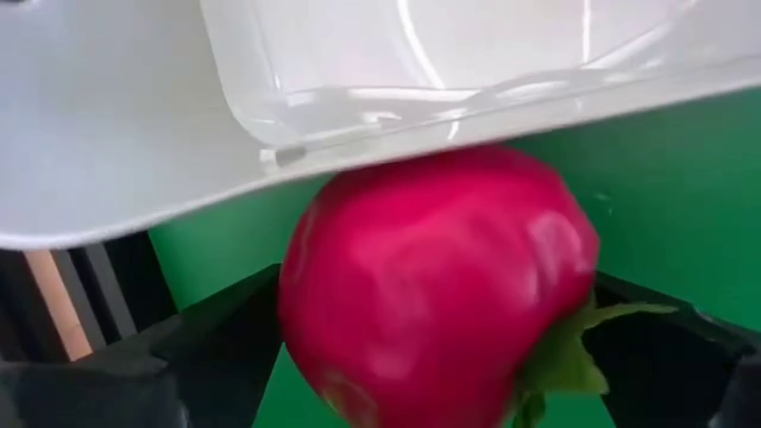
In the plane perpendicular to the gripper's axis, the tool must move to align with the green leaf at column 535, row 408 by 0.9 inches to the right and 0.5 inches down.
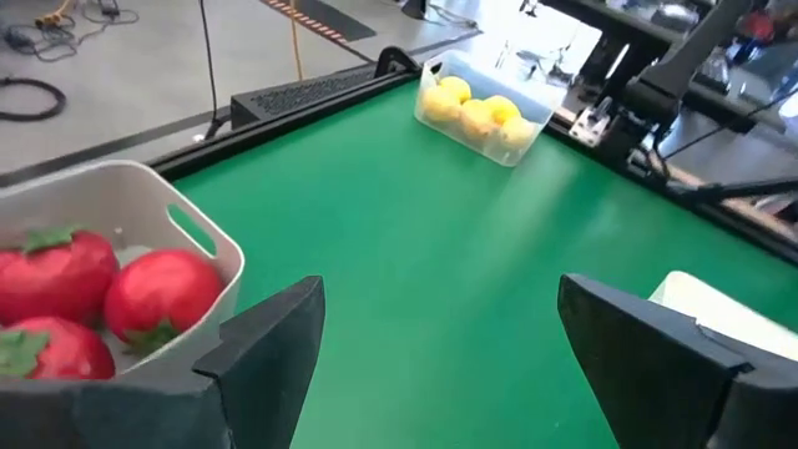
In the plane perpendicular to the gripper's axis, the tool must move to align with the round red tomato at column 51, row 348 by 7.5 inches to the left and 2.9 inches down.
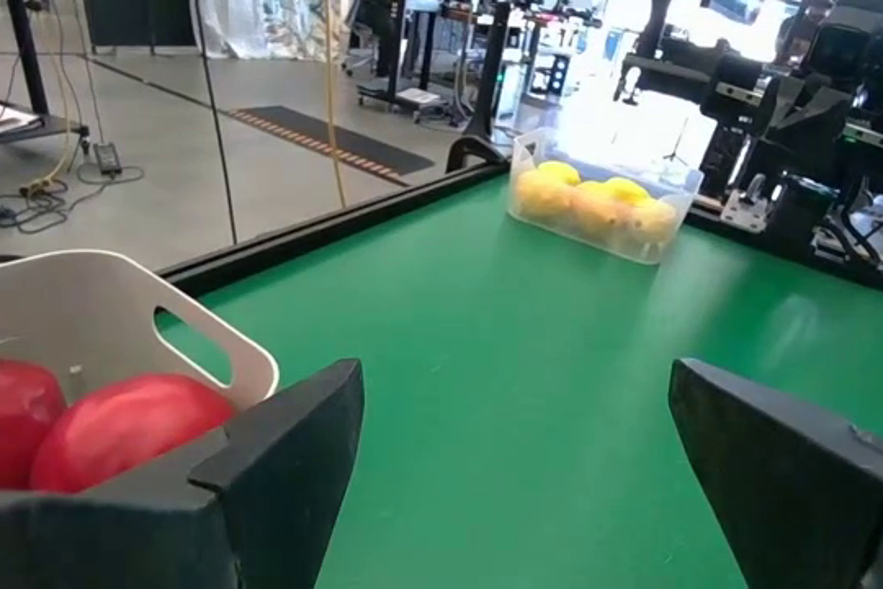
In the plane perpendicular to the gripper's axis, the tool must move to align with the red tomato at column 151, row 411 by 4.8 inches to the left and 1.7 inches down.
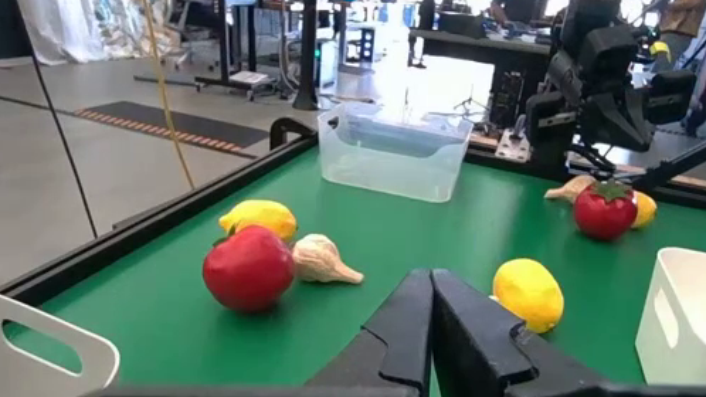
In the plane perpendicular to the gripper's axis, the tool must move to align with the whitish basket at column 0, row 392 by 8.9 inches to the left and 4.9 inches down.
